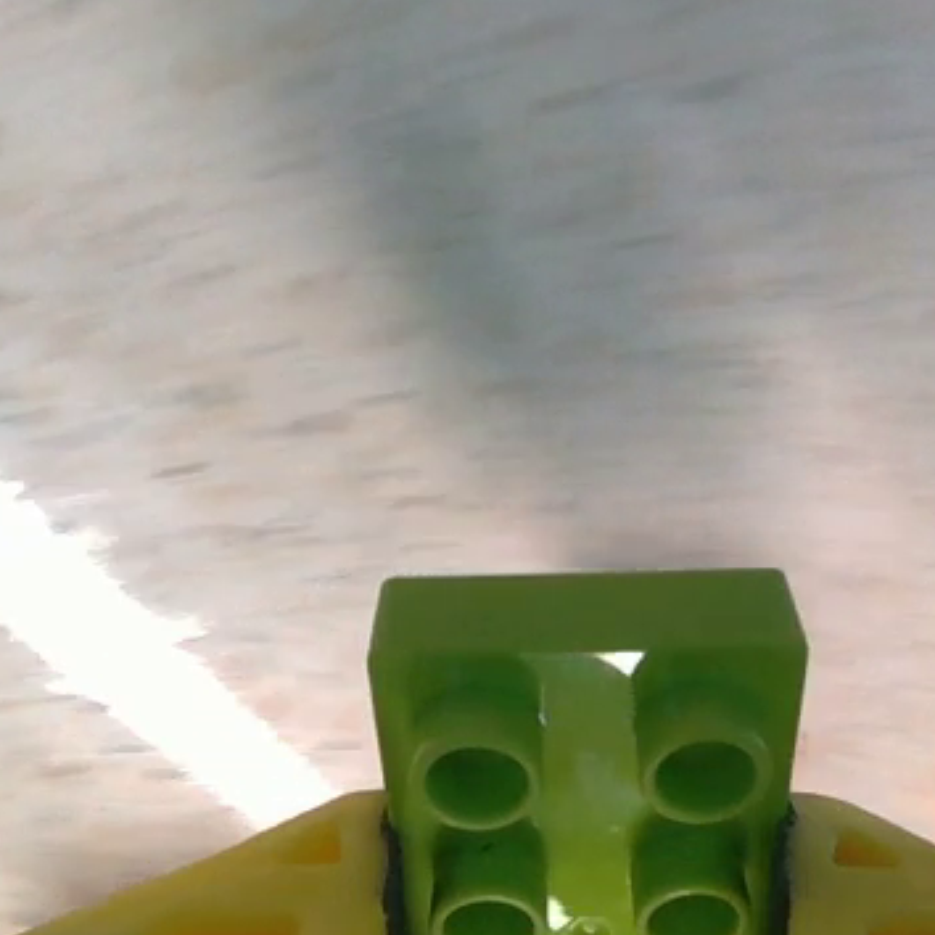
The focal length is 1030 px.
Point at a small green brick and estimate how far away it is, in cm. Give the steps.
Pixel: (587, 812)
Endpoints: (402, 843), (769, 843)
Size in pixels = 769 - 402 = 367 px
Physical size ≈ 2.9 cm
Distance = focal length * physical size / size in pixels = 1030 * 2.9 / 367 = 8.1 cm
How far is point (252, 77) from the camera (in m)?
0.120
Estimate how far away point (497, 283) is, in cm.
13.7
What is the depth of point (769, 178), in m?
0.140
